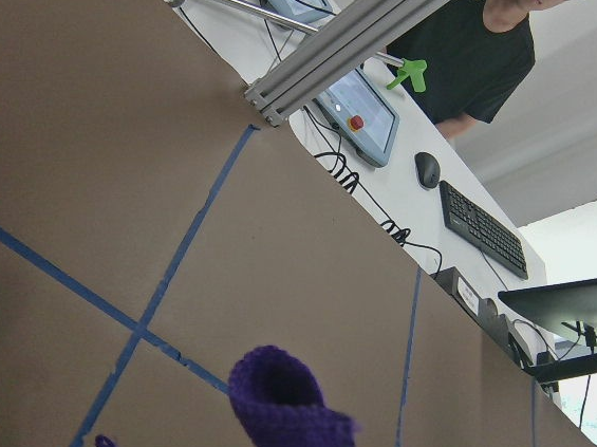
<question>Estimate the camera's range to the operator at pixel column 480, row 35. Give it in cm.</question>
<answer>About 157.0 cm from the camera.</answer>
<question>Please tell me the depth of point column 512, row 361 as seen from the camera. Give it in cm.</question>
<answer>It's 102.7 cm away.</answer>
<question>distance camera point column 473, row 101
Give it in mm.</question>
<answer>It's roughly 1684 mm from the lens.</answer>
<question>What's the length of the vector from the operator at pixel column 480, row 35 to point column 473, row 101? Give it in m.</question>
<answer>About 0.216 m.</answer>
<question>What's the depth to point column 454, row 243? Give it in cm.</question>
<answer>125.8 cm from the camera.</answer>
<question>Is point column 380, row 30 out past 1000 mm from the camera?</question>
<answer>No.</answer>
